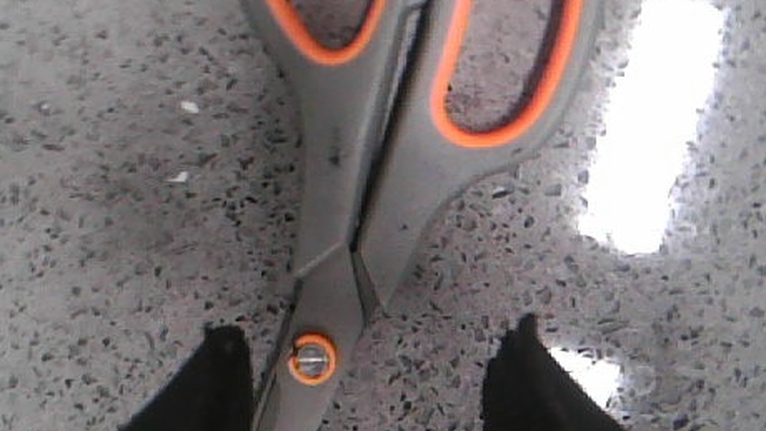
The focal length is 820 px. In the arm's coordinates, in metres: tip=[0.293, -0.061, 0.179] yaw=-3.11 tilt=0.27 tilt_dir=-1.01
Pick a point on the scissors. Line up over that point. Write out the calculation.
Scissors: pixel (388, 155)
Spot straight below the gripper: (402, 280)
Offset right in the image ≈ -0.003 m
Offset up in the image ≈ 0.026 m
Image right, in the arm's axes = (cos(yaw), sin(yaw)) = (cos(-3.11), sin(-3.11)) = (-1.000, -0.032)
Image up, in the arm's axes = (-sin(yaw), cos(yaw)) = (0.032, -1.000)
Move = offset right × image right + offset up × image up = -0.003 × (-1.000, -0.032) + 0.026 × (0.032, -1.000) = (0.004, -0.026) m
Target = tip + move = (0.293, -0.061) + (0.004, -0.026) = (0.297, -0.087) m
Length of the move = √(0.004² + (-0.026)²) = 0.026 m
Already lined up (within 0.02 m)? 0.026 ≥ 0.02, so no
